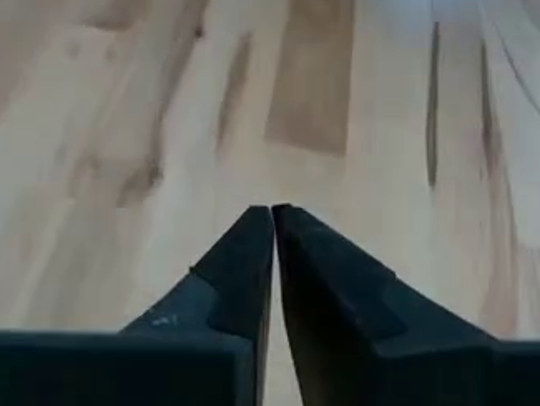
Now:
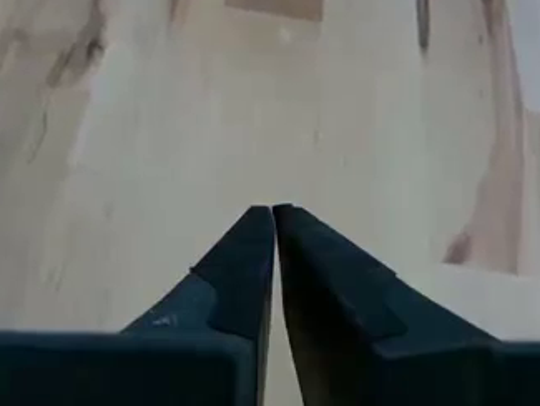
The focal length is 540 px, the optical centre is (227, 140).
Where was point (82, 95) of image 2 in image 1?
[144, 216]
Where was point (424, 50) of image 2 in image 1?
[432, 184]
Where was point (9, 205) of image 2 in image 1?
[84, 313]
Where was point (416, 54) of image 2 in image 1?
[425, 187]
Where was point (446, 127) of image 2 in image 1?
[451, 256]
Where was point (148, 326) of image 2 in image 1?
on the gripper
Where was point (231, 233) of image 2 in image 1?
on the gripper
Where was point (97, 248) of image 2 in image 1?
hidden
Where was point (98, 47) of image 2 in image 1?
[158, 173]
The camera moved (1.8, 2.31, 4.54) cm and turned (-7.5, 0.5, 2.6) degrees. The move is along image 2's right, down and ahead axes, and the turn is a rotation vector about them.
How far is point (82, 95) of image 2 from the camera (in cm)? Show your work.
Same point in image 1: (144, 216)
Lens distortion: small
Corrected for the turn = (144, 216) rotated by (7.5, -0.5, -2.6) degrees = (142, 149)
Parallax in x = 142 − 82 = 60 px
Pixels from centre = 142 − 227 = -85 px
Depth = (focal length × move right − pixels from centre × move ahead) ÷ parallax = (540 × 1.8 − (-85) × 4.54) ÷ 60 = (972 − (-385.9)) ÷ 60 = 1357.9 ÷ 60 = 22.6 cm
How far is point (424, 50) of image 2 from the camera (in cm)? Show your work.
Same point in image 1: (432, 184)
Lens distortion: small
Corrected for the turn = (432, 184) rotated by (7.5, -0.5, -2.6) degrees = (427, 104)
Parallax in y = 104 − 50 = 54 px
Pixels from centre = 104 − 140 = -36 px
Depth = (focal length × move down − pixels from centre × move ahead) ÷ parallax = (540 × 2.31 − (-36) × 4.54) ÷ 54 = (1247.4 − (-163.44)) ÷ 54 = 1410.84 ÷ 54 = 26.1 cm
